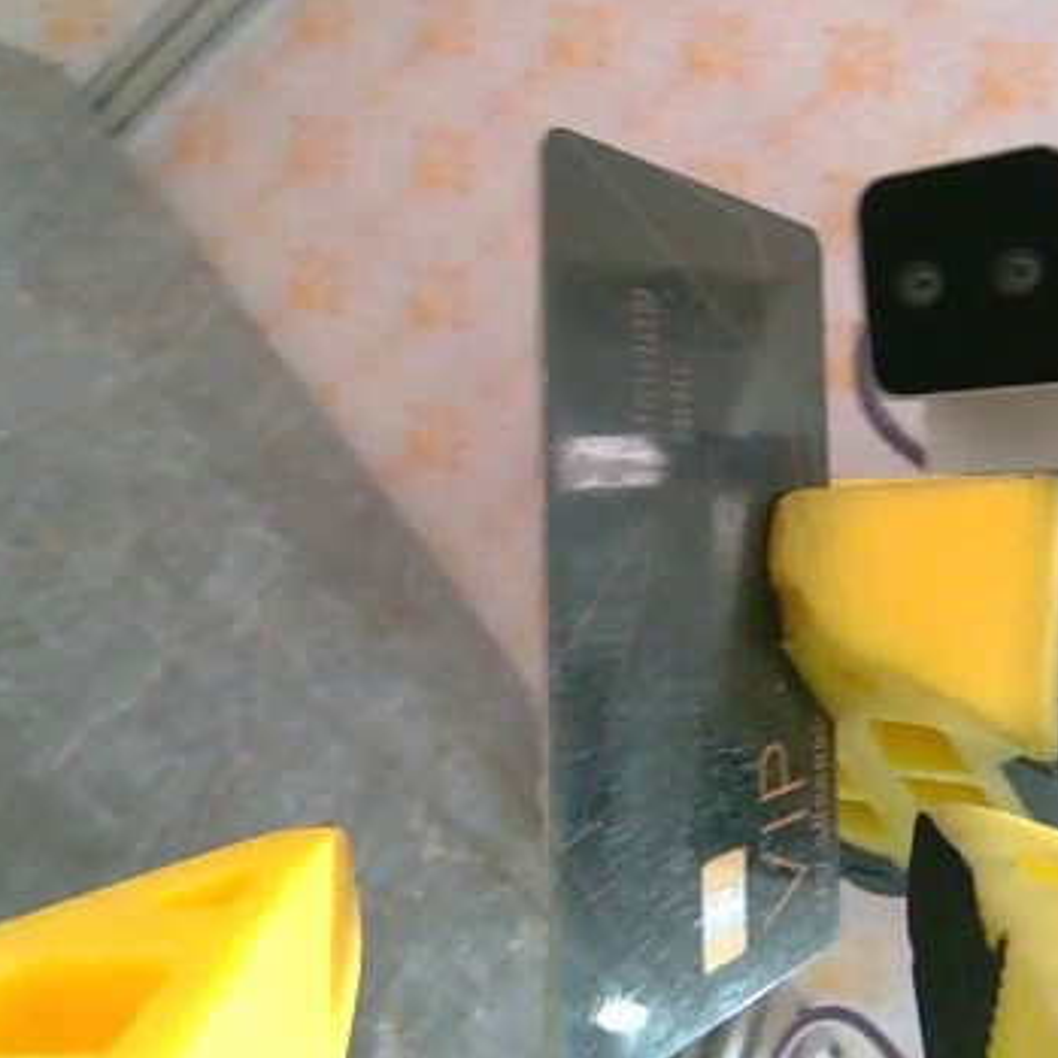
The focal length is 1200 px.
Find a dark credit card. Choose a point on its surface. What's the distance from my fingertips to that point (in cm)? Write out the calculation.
Where the fingertips would meet: at (646, 874), depth ≈ 9.4 cm
Dark credit card: at (662, 613), depth ≈ 11.6 cm
Ahead = object depth - fingertip depth = 11.6 - 9.4 = 2.2 cm
Right of the fingertips ≈ 0.2 cm
Down from the fingertips ≈ -1.7 cm
Straight-line distance = √(ahead² + right² + down²) = √(2.2² + 0.2² + (-1.7)²) = 2.8 cm
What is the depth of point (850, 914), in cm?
73.5
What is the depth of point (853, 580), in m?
0.132
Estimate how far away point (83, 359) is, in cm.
57.3
